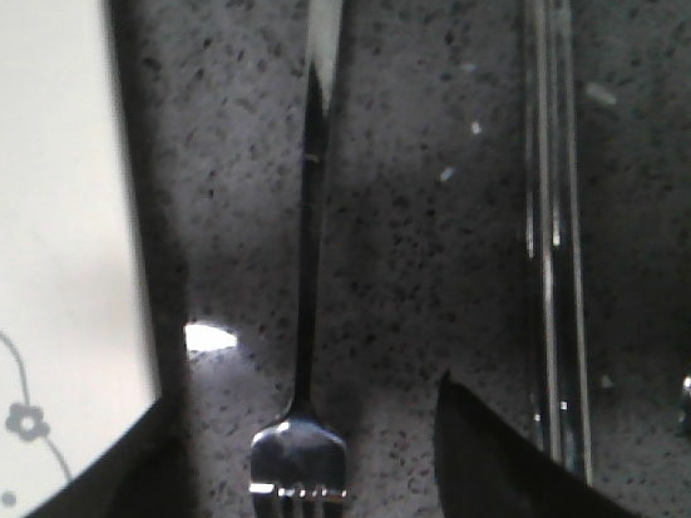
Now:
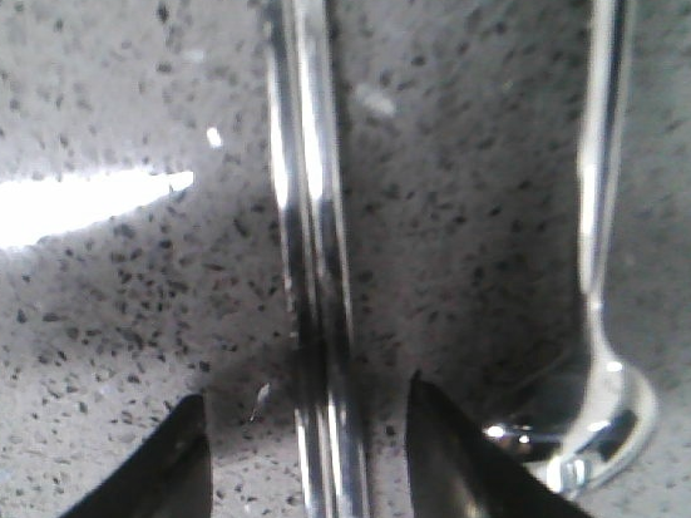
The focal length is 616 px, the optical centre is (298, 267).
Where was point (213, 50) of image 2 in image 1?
[482, 62]
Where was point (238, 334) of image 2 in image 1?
[481, 288]
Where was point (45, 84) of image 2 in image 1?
[362, 93]
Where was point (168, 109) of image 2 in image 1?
[444, 107]
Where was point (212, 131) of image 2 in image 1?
[475, 122]
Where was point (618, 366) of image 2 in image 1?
out of view
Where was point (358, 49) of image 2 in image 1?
[589, 58]
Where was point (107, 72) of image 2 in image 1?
[402, 81]
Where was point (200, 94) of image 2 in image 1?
[469, 95]
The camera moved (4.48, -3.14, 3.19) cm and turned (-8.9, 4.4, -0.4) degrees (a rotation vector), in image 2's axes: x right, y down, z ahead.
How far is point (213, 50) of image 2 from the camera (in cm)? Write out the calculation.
Match in image 1: (482, 62)
Lens distortion: small
With the camera's turn undone = (482, 62) rotated by (8.9, -4.4, 0.4) degrees = (444, -44)
Shift in x = 444 - 213 = 231 px
Pixels from centre = 444 - 298 = 146 px
Depth = (focal length * move right - pixels from centre * move ahead) / shift = (616 * 4.48 - 146 * 3.19) / 231 = (2759.68 - 465.74) / 231 = 2293.94 / 231 = 9.9 cm
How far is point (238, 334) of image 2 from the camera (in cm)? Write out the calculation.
Match in image 1: (481, 288)
Lens distortion: small
With the camera's turn undone = (481, 288) rotated by (8.9, -4.4, 0.4) degrees = (432, 194)
Shift in x = 432 - 238 = 194 px
Pixels from centre = 432 - 298 = 134 px
Depth = (focal length * move right - pixels from centre * move ahead) / shift = (616 * 4.48 - 134 * 3.19) / 194 = (2759.68 - 427.46) / 194 = 2332.22 / 194 = 12.0 cm
